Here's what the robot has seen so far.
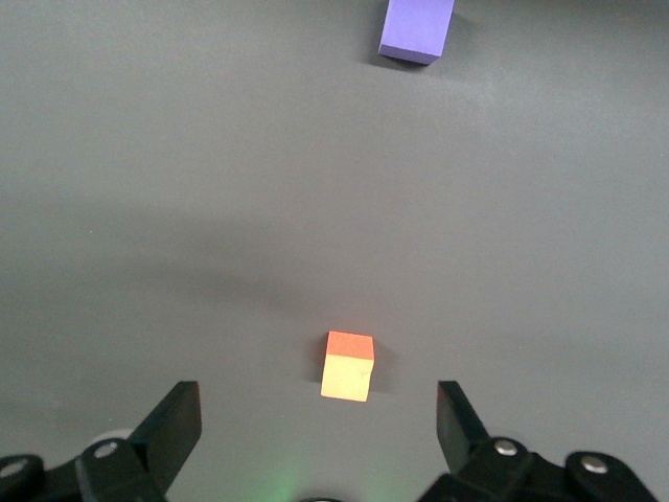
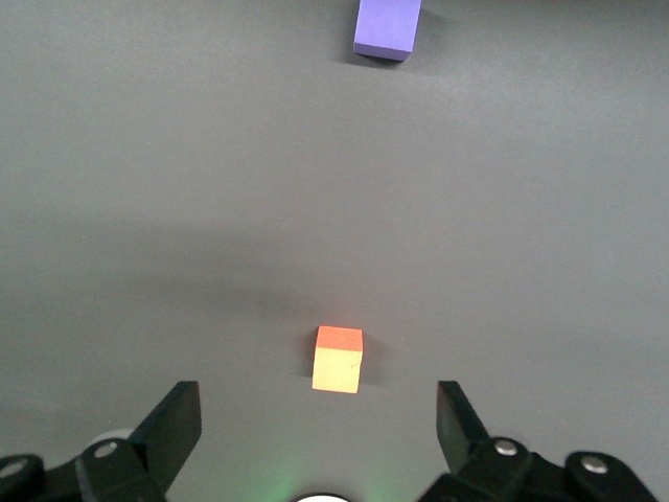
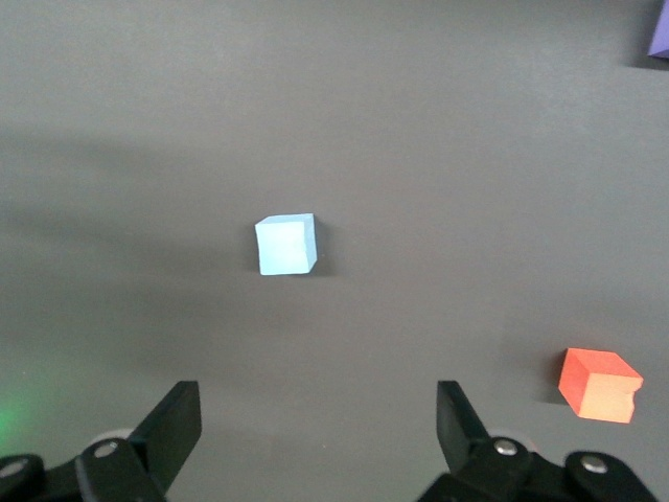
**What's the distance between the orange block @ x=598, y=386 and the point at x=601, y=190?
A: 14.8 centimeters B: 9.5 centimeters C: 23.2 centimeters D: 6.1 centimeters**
C

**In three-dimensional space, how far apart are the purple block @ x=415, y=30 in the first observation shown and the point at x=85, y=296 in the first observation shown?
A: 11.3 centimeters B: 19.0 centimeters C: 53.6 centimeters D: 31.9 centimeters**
C

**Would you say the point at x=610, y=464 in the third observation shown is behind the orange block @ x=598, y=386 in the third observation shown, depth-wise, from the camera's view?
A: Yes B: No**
B

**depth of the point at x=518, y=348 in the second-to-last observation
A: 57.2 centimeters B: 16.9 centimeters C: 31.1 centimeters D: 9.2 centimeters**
A

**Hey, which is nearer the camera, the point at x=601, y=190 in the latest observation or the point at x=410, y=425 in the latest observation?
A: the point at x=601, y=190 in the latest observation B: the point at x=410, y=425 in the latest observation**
A

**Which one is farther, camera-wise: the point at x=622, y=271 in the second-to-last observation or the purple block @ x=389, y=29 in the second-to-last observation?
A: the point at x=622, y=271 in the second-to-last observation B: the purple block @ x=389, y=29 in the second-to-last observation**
A

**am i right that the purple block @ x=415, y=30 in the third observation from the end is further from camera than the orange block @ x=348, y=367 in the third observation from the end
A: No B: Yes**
A

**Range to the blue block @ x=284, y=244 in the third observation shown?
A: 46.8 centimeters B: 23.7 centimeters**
A

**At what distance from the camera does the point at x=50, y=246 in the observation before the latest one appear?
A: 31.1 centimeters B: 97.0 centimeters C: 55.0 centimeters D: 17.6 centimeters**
C

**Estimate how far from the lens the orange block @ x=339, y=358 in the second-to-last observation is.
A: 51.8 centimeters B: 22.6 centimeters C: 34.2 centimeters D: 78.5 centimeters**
A

